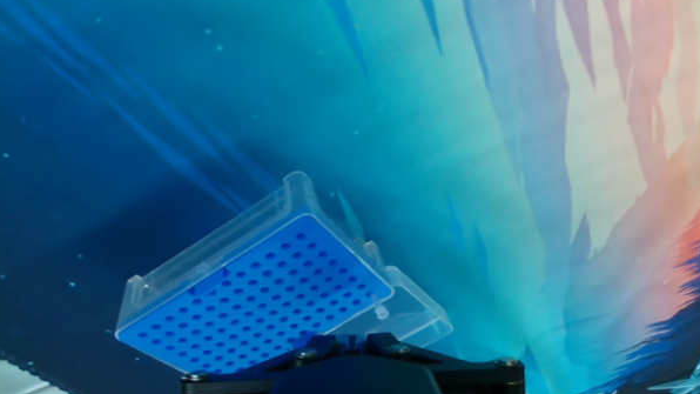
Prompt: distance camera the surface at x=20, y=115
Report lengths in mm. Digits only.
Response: 224

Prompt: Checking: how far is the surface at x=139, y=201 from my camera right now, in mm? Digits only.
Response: 263

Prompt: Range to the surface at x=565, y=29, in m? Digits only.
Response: 0.244

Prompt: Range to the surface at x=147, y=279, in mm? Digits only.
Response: 288

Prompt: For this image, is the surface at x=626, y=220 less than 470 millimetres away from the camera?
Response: yes

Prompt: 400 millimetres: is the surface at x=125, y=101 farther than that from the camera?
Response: no

